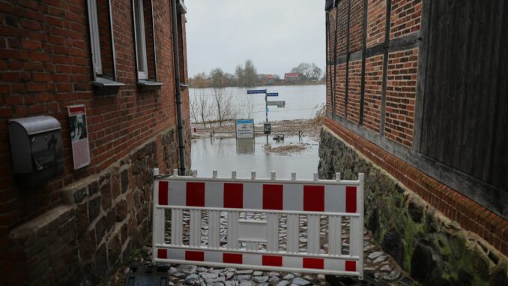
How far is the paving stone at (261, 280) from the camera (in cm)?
383.5
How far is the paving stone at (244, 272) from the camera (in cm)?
400.0
